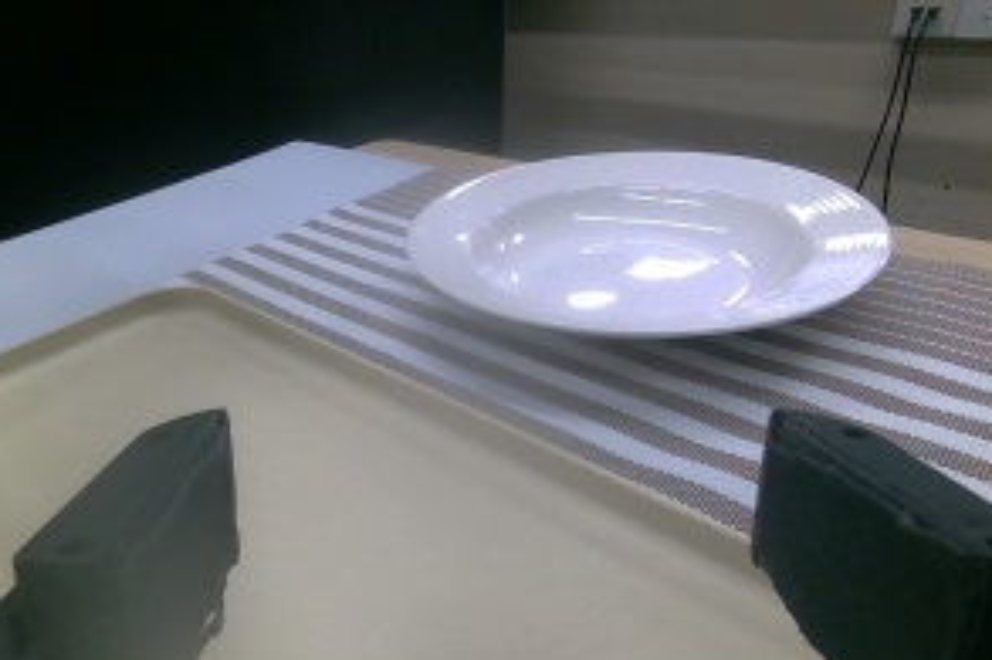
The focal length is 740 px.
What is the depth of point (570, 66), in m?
1.539
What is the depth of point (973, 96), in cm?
115.1
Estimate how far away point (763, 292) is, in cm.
30.2
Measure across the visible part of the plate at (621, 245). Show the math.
Actual size ~ 20.0 cm
Edges: (411, 245), (888, 245)
Apparent size = 888 - 411 = 477 px
